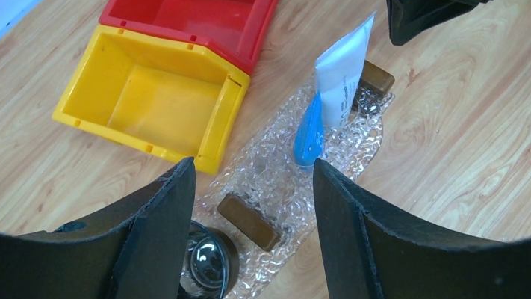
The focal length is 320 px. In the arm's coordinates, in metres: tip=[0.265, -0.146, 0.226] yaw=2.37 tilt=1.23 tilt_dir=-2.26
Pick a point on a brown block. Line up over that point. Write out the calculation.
Brown block: pixel (238, 213)
Going straight down, the gripper lands at: (295, 206)
Offset right in the picture ≈ -0.043 m
Offset up in the picture ≈ -0.012 m
Picture right, in the arm's axes = (cos(yaw), sin(yaw)) = (cos(2.37), sin(2.37)) = (-0.717, 0.697)
Picture up, in the arm's axes = (-sin(yaw), cos(yaw)) = (-0.697, -0.717)
Move = offset right * picture right + offset up * picture up = -0.043 * (-0.717, 0.697) + (-0.012) * (-0.697, -0.717) = (0.039, -0.021) m
New position = tip + move = (0.265, -0.146) + (0.039, -0.021) = (0.304, -0.167) m
Length of the move = sqrt(0.039^2 + (-0.021)^2) = 0.044 m
Lined up already (within 0.02 m)? 0.044 >= 0.02, so no
